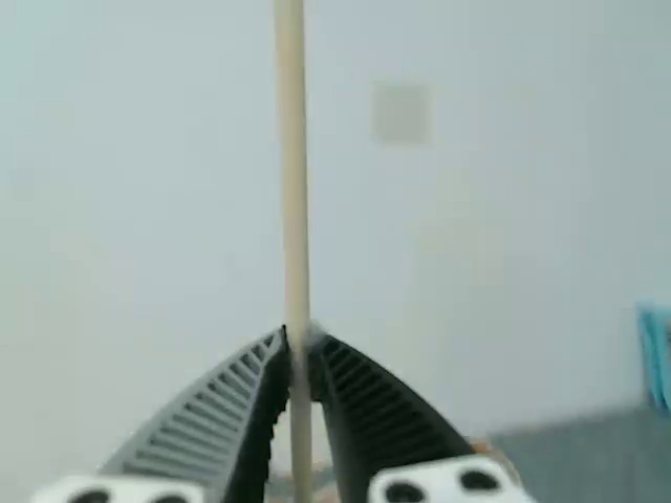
Query: i need the depth for the spot at column 364, row 73
(A) 43.9 centimeters
(B) 161.9 centimeters
(C) 22.8 centimeters
(D) 84.3 centimeters
Result: A
Query: Please tell me the depth of the spot at column 558, row 343 as seen from the camera.
(A) 10.8 centimeters
(B) 33.0 centimeters
(C) 57.8 centimeters
(D) 18.9 centimeters
Result: C
Query: Please estimate how far the spot at column 364, row 73 lies from the spot at column 558, row 343.
(A) 20.1 centimeters
(B) 39.3 centimeters
(C) 150.9 centimeters
(D) 77.0 centimeters
Result: B
Query: Where along the depth axis is the spot at column 319, row 67, counting from the camera?
(A) 80.0 centimeters
(B) 42.8 centimeters
Result: B
Query: Is the spot at column 587, row 258 nearer than 41 centimeters to the camera or not?
(A) Yes
(B) No
Result: B
